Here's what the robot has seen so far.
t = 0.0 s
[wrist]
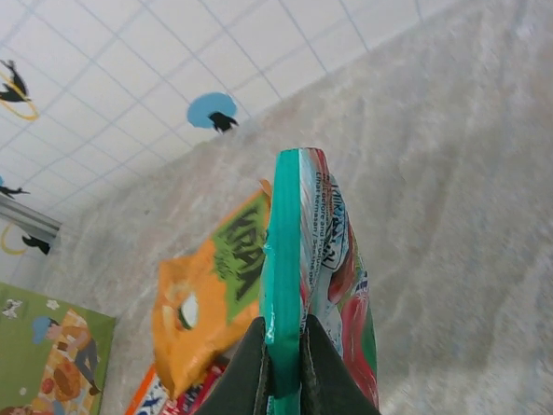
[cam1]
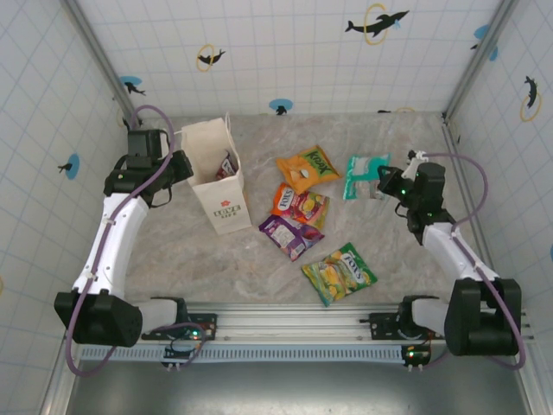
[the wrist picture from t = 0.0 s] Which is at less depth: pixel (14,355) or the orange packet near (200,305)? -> the orange packet near (200,305)
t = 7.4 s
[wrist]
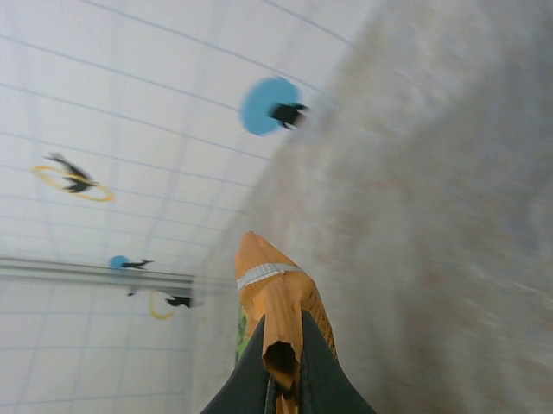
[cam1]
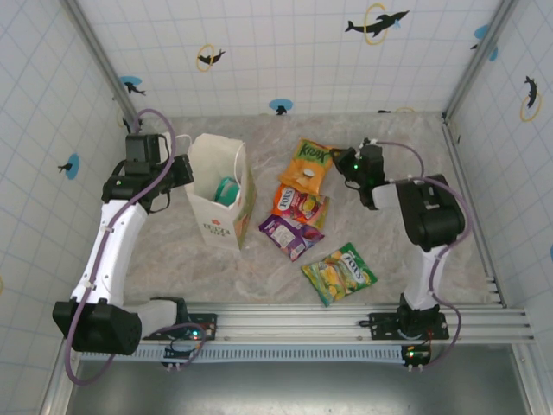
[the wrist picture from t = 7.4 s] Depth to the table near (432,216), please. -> About 18.3 cm from the camera.
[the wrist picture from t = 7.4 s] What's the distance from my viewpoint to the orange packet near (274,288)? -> It's 9.3 cm away.
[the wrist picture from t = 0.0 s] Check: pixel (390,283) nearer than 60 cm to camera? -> Yep
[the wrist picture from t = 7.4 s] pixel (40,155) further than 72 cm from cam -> Nope
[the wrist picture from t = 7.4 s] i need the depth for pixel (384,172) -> Roughly 22.6 cm.
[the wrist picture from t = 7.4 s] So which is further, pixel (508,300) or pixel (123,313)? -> It's pixel (123,313).
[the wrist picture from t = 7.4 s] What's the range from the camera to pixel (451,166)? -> That's 17.7 cm.
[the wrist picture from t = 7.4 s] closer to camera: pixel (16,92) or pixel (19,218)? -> Pixel (16,92) is closer to the camera.
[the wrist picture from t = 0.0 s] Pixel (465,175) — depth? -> The camera is 28.1 cm from pixel (465,175).
